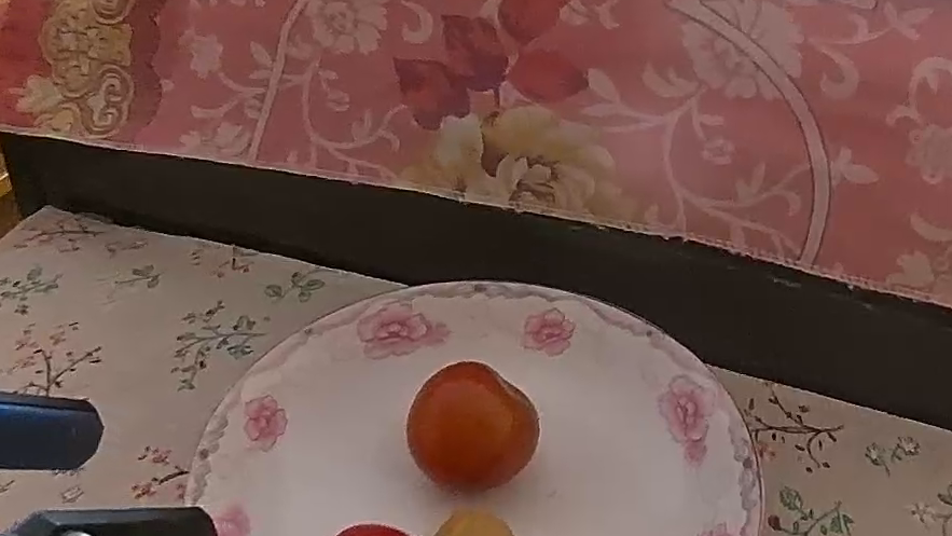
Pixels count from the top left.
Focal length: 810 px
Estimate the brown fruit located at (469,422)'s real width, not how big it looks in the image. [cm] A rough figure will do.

4 centimetres.

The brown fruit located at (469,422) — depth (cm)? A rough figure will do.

26 centimetres.

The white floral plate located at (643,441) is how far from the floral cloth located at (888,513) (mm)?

96 millimetres.

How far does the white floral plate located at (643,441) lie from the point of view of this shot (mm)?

285 millimetres.

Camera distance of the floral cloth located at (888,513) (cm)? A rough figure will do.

27 centimetres.

